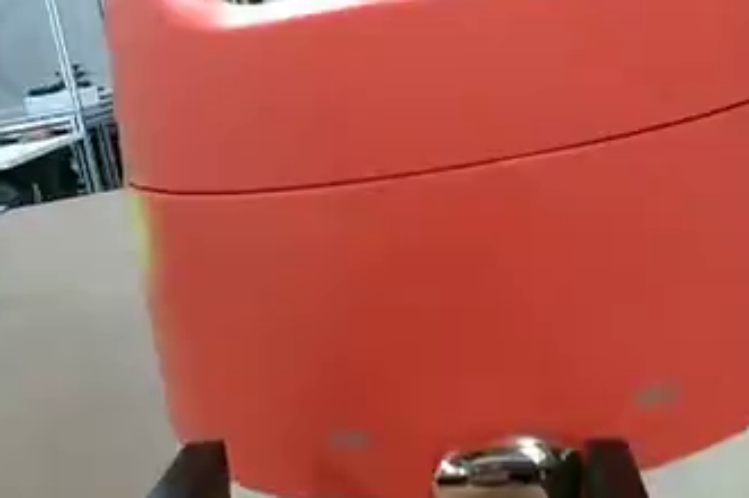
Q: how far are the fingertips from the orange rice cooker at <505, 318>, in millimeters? 32 mm
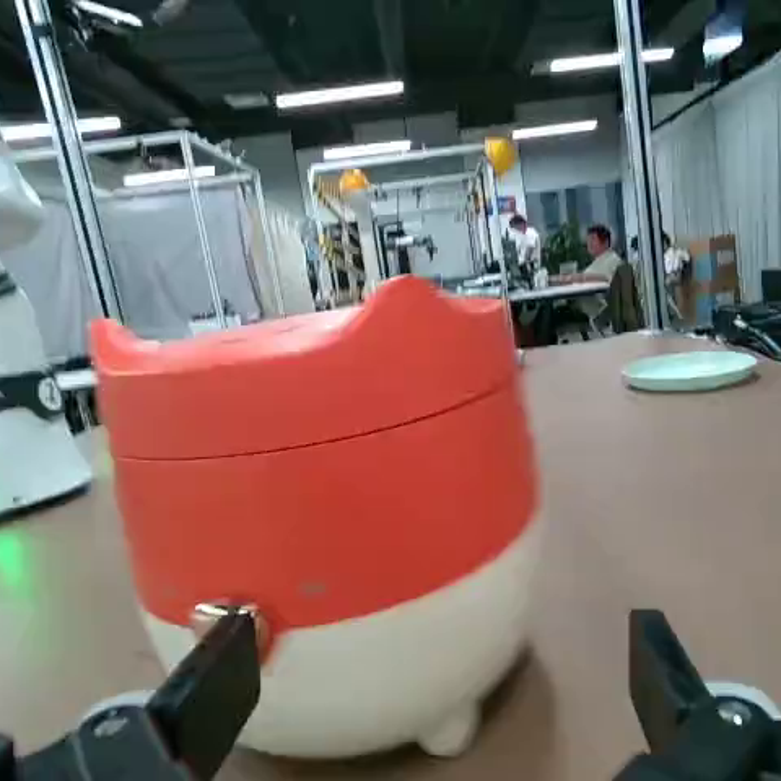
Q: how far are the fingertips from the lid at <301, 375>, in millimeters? 83 mm
